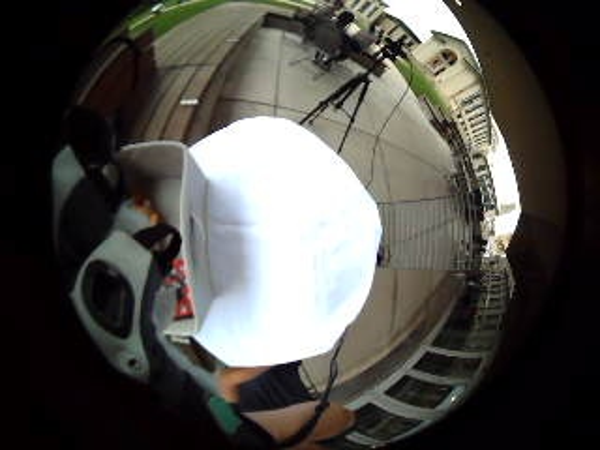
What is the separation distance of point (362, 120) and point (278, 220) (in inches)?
106.03

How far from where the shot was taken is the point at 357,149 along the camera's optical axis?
1.94 m

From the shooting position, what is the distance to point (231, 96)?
122.0 cm

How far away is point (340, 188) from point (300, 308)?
434mm

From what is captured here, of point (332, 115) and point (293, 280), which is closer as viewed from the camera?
point (293, 280)

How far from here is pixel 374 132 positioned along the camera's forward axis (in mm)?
2211

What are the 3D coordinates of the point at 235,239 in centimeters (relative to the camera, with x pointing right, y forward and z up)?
(-18.9, 35.9, -6.1)

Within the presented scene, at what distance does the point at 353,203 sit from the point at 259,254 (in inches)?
15.04

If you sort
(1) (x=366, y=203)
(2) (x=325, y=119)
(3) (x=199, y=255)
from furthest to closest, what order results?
(2) (x=325, y=119) → (1) (x=366, y=203) → (3) (x=199, y=255)

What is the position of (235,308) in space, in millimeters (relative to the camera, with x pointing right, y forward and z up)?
(-194, 325, -257)

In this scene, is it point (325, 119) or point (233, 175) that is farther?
point (325, 119)

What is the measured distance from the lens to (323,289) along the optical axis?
0.43 metres

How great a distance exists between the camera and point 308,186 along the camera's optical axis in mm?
463

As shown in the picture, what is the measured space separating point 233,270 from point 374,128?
9.964 ft

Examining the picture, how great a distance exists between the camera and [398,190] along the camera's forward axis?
226.9 cm

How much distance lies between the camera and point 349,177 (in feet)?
1.76

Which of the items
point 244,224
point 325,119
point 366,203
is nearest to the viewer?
point 244,224

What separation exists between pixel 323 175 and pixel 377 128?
2776 mm

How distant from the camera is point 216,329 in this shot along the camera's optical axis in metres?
0.29

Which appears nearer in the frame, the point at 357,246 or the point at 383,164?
the point at 357,246

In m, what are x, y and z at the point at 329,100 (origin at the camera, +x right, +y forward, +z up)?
(0.163, 0.766, 0.780)

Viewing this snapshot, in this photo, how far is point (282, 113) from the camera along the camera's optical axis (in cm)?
144.5

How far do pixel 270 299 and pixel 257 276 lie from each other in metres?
0.08
